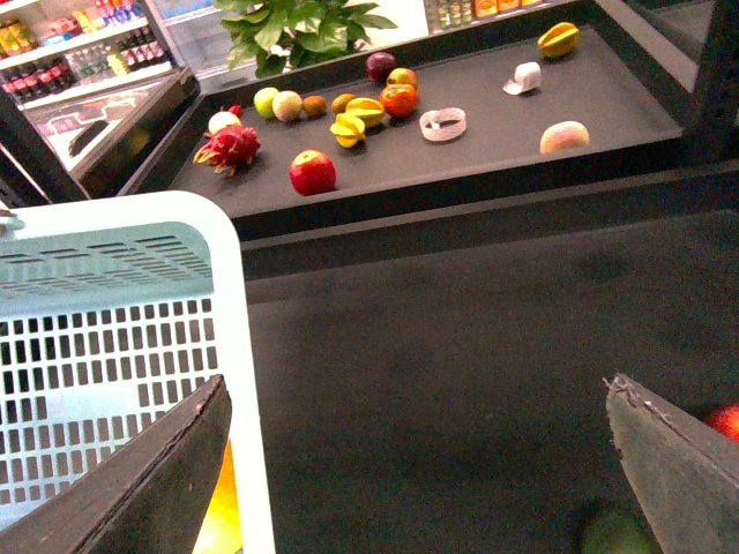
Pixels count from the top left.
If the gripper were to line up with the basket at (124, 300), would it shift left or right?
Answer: left
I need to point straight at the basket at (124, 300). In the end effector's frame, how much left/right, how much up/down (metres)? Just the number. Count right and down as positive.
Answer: (-0.242, 0.162)
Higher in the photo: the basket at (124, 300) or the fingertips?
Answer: the basket at (124, 300)
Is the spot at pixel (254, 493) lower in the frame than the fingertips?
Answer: yes
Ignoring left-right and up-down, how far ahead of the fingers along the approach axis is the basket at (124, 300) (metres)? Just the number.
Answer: 0.289
